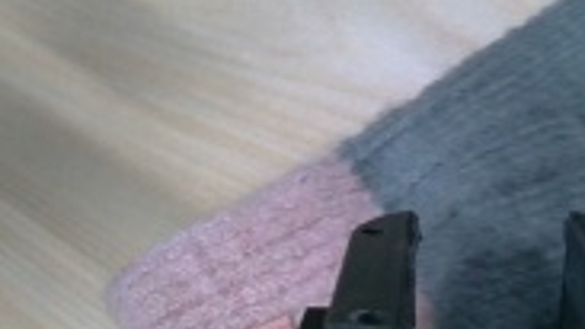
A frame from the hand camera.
(1) More than 10 centimeters between the camera and pixel column 250, row 154?
Solution: Yes
(2) Depth of pixel column 263, row 305 from the viewer? Give it in cm.
Solution: Somewhere near 14.1 centimeters.
(3) Would you say pixel column 513, row 14 is behind pixel column 180, row 46, depth-wise, from the camera's view?
Solution: No
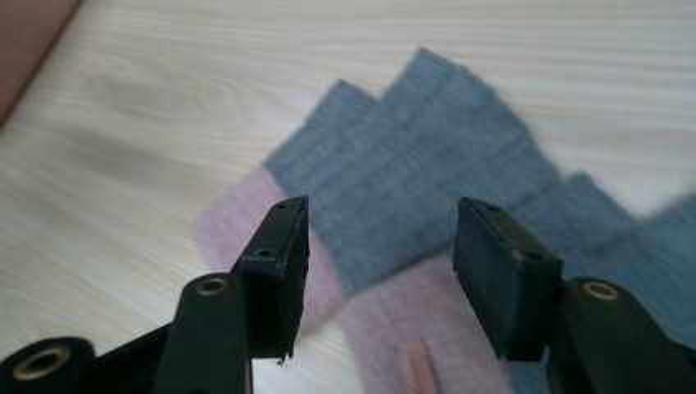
(4) More than 33 centimeters between the camera and pixel column 230, row 163?
Solution: No
(5) Depth of pixel column 389, row 294 from the viewer? Give it in cm.
Solution: Somewhere near 14.2 centimeters.
(6) Would you say pixel column 411, row 242 is behind pixel column 40, row 312, depth-wise, from the camera's view?
Solution: No
